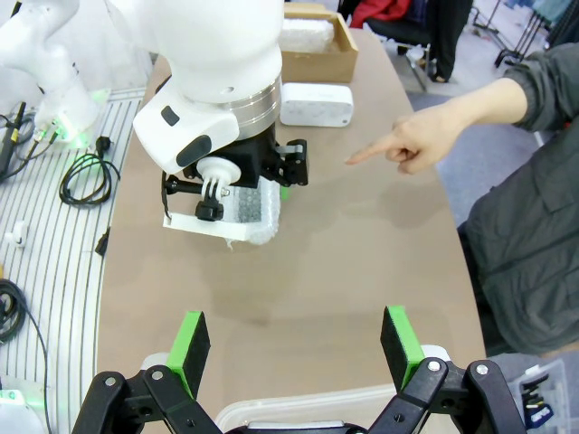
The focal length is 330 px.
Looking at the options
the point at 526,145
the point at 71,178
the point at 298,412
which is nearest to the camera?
the point at 298,412

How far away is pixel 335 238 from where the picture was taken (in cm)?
51.7

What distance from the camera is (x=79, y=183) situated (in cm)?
68.8

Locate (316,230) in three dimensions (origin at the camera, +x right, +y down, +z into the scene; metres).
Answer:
(0.041, 0.010, 0.521)

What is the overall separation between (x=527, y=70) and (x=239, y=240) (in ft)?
1.814

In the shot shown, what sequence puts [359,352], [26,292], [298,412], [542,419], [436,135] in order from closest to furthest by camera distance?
[298,412] → [436,135] → [359,352] → [26,292] → [542,419]

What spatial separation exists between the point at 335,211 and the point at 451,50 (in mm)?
2198

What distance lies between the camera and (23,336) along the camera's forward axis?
19.94 inches

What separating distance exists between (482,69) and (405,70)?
97.5 cm

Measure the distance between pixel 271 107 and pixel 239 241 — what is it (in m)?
0.281

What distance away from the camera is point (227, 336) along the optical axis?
0.435 m

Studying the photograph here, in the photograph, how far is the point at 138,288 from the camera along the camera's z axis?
45.6 centimetres

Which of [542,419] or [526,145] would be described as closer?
[542,419]

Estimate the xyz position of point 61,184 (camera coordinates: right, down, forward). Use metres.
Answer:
(-0.555, -0.094, 0.662)

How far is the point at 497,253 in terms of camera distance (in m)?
0.555

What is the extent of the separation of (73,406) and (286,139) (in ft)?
2.181

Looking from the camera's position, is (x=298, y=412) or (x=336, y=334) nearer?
(x=298, y=412)

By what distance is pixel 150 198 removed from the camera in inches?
20.88

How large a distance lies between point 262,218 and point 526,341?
22.13 inches

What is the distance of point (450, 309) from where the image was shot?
47.0cm

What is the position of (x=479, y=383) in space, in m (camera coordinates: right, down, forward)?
(0.059, 0.050, 0.082)

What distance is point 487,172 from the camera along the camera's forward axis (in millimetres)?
1846
